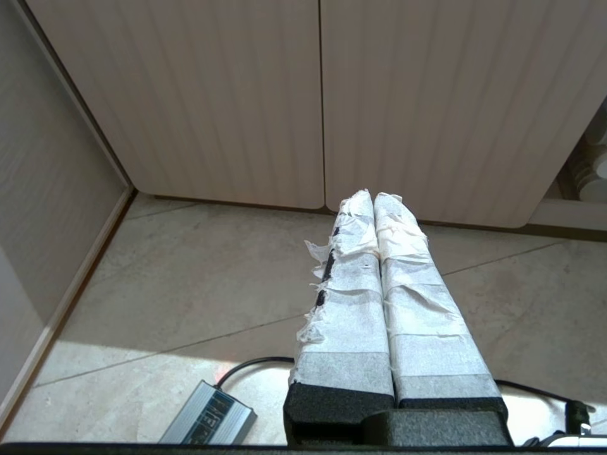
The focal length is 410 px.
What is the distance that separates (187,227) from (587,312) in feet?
2.814

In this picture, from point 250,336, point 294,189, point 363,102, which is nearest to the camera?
point 363,102

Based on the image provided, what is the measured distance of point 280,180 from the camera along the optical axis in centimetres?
84.6

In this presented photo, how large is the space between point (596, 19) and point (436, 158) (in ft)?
0.986

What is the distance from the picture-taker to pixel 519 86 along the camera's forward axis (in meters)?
0.581

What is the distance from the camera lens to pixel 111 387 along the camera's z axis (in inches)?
29.54

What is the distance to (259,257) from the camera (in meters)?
0.896

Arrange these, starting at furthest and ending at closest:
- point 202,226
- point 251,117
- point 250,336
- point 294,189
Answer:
point 202,226 > point 294,189 > point 250,336 > point 251,117

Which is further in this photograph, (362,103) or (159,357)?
(159,357)

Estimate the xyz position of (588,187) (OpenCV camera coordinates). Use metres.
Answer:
(0.578, -0.082, 0.793)

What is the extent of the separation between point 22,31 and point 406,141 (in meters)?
0.625

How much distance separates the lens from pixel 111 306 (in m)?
0.846

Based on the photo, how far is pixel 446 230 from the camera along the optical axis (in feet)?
2.981

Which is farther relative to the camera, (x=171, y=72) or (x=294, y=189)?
(x=294, y=189)

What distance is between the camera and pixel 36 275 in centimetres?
76.2

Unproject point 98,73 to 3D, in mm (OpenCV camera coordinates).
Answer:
(-328, -248, 697)

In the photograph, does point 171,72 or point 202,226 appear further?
point 202,226

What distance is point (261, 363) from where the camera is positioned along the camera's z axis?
2.483 feet

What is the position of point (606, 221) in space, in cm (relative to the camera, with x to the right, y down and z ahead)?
(62.6, -1.3, 80.4)

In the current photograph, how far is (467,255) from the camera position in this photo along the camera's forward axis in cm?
86.6

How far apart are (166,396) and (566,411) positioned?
0.683m

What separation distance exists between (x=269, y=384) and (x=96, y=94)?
1.909 ft

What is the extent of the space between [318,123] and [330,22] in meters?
0.178
